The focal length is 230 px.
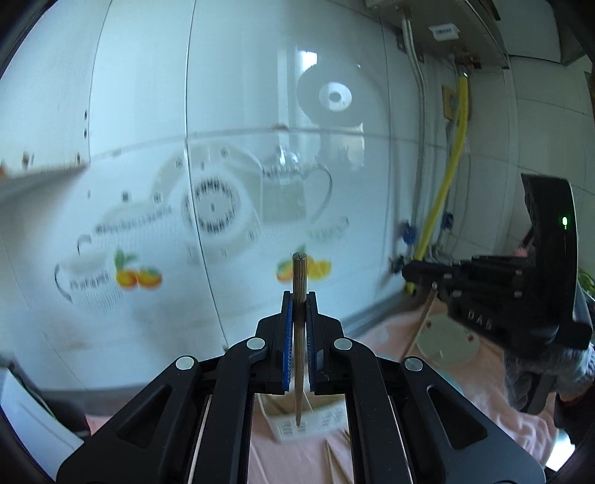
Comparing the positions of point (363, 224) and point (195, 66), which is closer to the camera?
point (195, 66)

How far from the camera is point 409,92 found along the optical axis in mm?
350

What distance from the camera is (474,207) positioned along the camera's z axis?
0.50 m

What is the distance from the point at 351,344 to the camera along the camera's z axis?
0.237 ft

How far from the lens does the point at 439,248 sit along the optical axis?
0.50 meters

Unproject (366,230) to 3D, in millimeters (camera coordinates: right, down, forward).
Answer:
(120, -19, 400)

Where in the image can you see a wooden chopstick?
(299, 282)

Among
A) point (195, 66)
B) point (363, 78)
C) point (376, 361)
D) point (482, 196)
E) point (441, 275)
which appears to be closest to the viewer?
point (376, 361)

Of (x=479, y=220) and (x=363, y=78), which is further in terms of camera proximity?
(x=479, y=220)

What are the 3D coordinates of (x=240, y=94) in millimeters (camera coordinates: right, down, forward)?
(-71, -175, 227)

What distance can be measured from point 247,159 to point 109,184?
0.565 ft

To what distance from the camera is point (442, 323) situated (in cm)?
51.2

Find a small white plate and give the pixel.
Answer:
[446,346]

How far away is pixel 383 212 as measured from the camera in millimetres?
409

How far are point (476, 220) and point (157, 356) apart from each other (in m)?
0.80

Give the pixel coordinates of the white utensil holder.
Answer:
(293, 424)

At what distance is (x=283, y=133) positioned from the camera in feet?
0.89

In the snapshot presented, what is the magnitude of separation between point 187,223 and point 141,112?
146 mm

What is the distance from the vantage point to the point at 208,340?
31.5cm

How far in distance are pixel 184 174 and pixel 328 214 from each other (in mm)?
213
